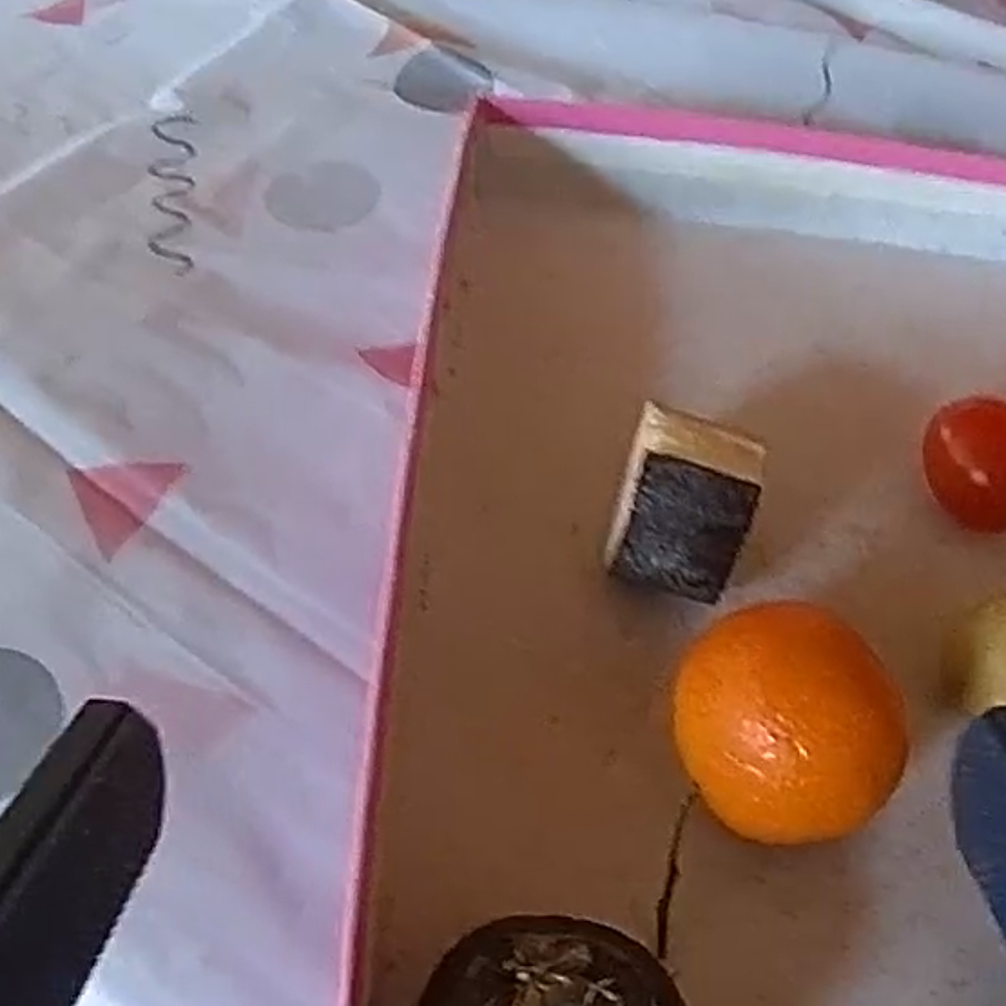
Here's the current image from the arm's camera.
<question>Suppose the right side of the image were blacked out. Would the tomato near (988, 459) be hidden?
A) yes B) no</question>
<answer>A</answer>
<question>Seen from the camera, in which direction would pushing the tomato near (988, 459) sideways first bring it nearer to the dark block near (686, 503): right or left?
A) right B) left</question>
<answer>B</answer>
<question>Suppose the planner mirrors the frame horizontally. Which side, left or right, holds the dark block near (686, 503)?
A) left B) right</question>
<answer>A</answer>
